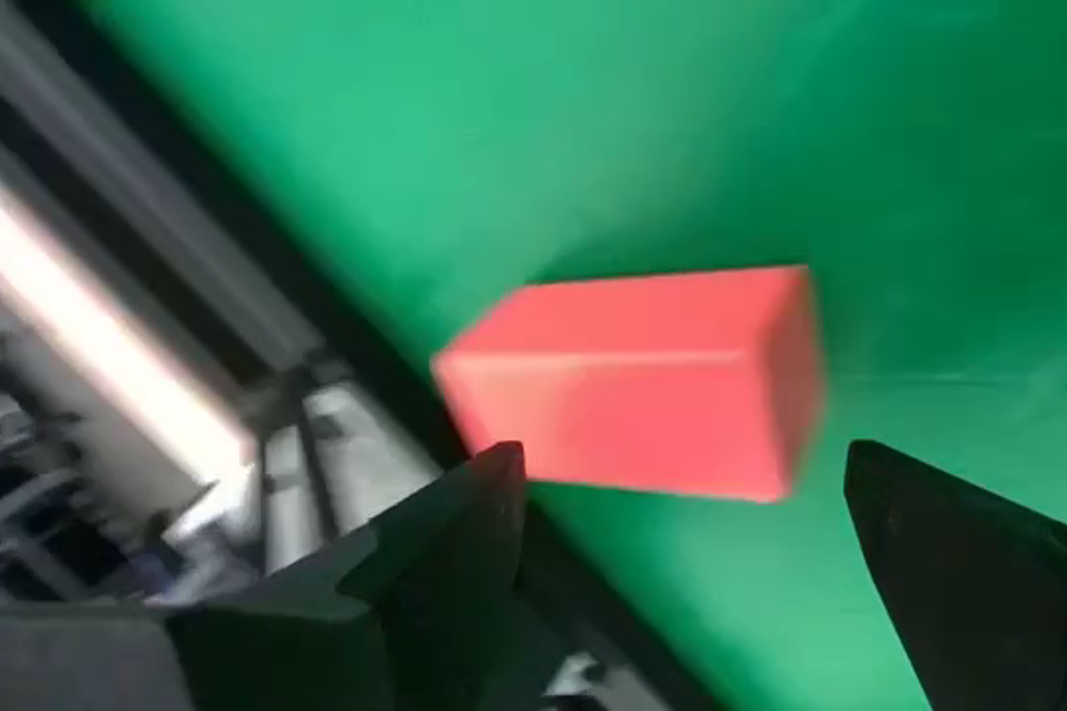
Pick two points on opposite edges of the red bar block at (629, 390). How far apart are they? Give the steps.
True size ~ 4.1 cm
Edges: (622, 278), (637, 489)
Size in the image = sqrt((637 - 622)**2 + (489 - 278)**2) = 212 px
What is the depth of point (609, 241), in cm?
12.8
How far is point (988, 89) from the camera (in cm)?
8.9
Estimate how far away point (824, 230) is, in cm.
11.0
